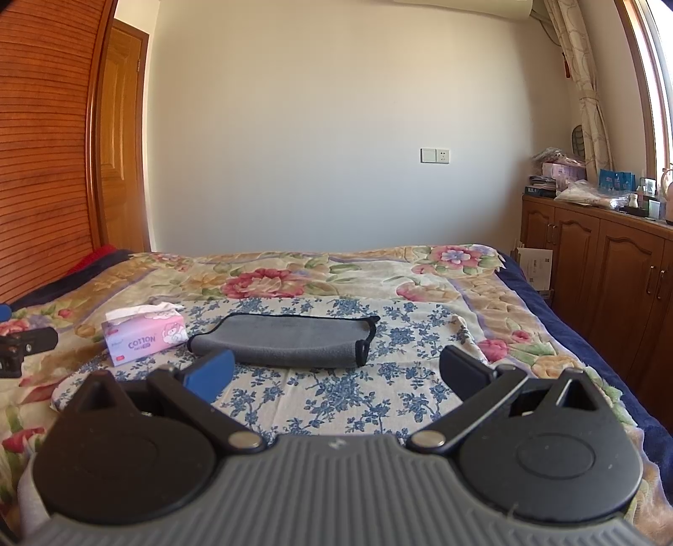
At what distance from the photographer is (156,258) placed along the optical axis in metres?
1.07

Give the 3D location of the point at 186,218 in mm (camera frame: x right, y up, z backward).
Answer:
(-1015, 380, -1891)

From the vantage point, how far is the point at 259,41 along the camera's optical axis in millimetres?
1497

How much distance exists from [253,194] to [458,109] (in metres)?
1.34

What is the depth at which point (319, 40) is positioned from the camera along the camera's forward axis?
4.858ft

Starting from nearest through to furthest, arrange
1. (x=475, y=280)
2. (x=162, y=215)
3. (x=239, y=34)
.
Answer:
(x=475, y=280) < (x=239, y=34) < (x=162, y=215)

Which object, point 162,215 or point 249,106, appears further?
point 162,215

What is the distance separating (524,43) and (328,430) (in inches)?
90.72

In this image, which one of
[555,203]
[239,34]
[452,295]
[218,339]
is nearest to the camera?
[218,339]

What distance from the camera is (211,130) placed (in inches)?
66.82

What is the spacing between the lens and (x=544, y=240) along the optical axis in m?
1.43

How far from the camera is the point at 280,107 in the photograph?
1.63 metres

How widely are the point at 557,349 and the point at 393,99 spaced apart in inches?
62.60

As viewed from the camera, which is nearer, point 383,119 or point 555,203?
point 555,203

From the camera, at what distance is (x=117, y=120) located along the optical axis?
142.6 centimetres

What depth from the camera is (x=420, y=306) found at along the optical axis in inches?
25.97

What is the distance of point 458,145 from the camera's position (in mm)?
1616

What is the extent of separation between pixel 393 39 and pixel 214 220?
1.60 meters

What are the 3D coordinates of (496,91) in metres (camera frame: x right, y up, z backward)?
(0.958, 1.118, -1.477)

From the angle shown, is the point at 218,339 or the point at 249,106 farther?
the point at 249,106

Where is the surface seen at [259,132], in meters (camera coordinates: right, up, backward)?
(-0.472, 0.855, -1.687)

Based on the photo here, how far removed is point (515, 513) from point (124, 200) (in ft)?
7.20

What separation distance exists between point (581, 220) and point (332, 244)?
1.38 metres
